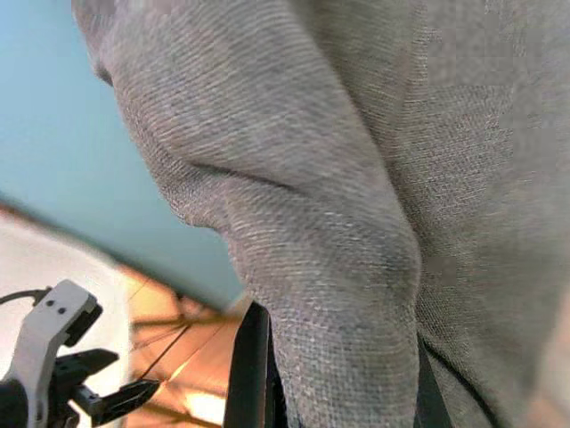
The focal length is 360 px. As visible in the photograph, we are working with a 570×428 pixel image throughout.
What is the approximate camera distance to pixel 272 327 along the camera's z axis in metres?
0.068

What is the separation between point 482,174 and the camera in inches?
3.57

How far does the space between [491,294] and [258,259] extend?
0.260ft

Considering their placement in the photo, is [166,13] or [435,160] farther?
[435,160]

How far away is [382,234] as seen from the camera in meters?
0.061

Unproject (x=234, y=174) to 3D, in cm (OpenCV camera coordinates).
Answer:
(-1.0, -0.7, 6.9)

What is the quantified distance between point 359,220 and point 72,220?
31.72 inches

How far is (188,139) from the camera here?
6.7cm

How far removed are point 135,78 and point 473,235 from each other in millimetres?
90

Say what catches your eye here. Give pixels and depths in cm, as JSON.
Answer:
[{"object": "grey pillow fabric", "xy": [338, 178], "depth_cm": 6.0}]

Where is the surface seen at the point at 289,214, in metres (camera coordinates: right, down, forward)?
(0.001, 0.001, 0.062)

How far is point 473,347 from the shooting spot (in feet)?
0.345

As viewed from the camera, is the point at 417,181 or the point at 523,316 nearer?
the point at 417,181

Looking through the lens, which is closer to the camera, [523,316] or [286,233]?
[286,233]

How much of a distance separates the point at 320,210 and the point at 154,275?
2.886 ft

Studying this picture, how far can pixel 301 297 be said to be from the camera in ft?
0.200

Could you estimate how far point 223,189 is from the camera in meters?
0.070

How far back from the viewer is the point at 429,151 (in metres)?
0.085
